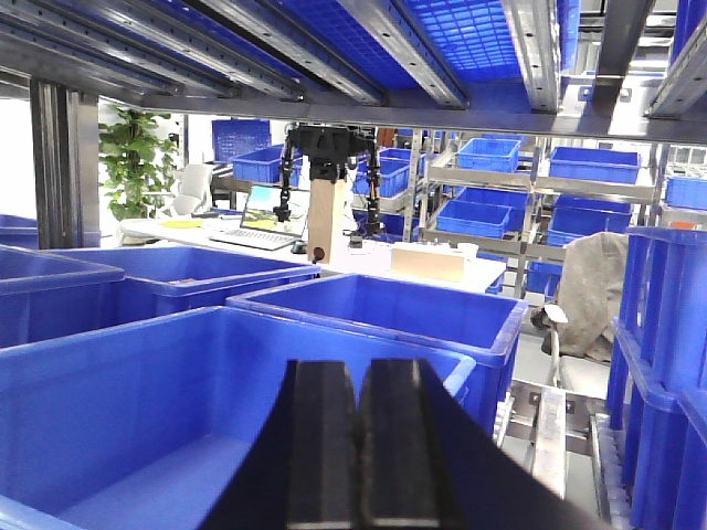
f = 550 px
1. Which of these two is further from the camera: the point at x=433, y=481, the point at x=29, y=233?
point at x=29, y=233
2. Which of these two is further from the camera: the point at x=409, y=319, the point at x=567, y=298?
point at x=567, y=298
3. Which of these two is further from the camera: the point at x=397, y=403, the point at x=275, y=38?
point at x=275, y=38
